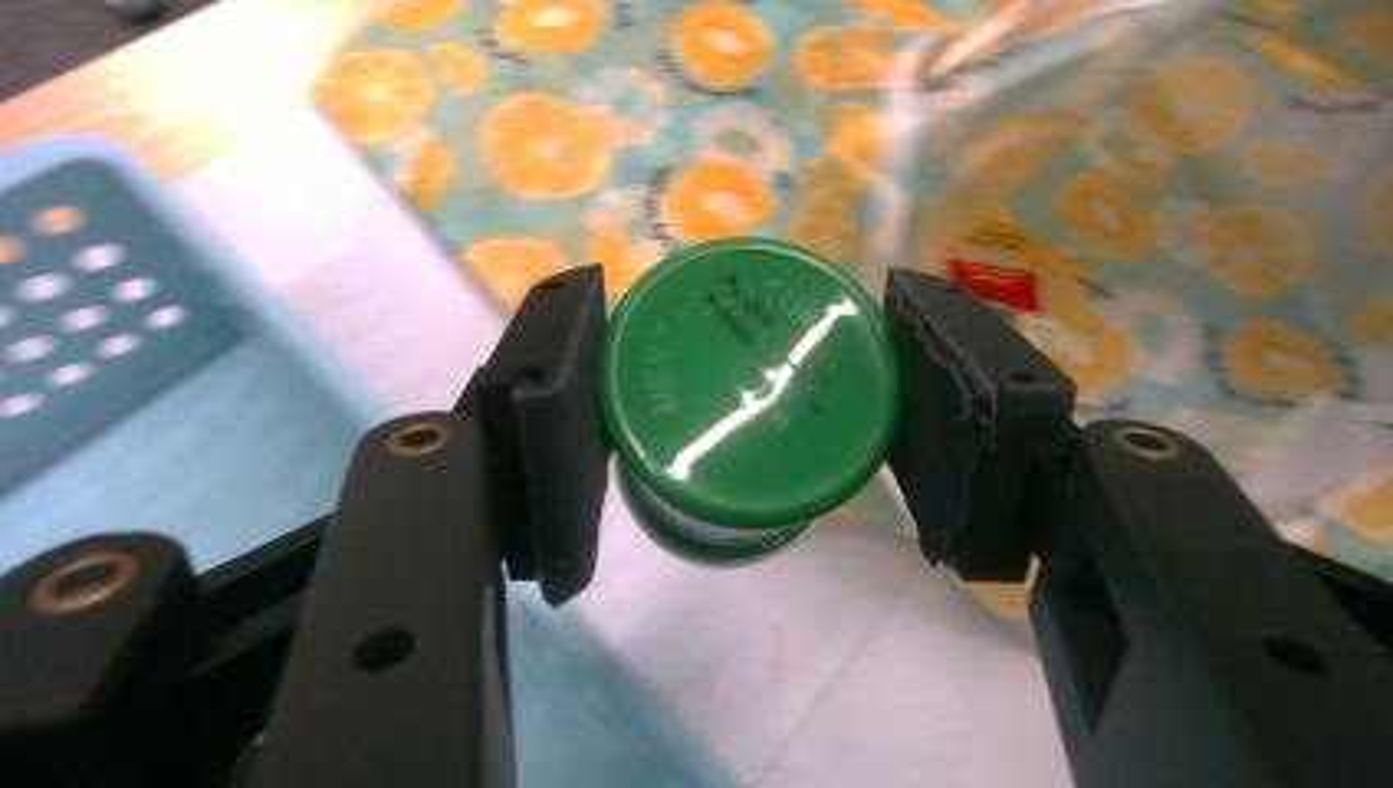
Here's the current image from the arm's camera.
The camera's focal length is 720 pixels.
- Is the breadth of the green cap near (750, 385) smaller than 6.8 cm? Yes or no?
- yes
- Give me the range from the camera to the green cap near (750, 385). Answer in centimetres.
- 8.6 cm
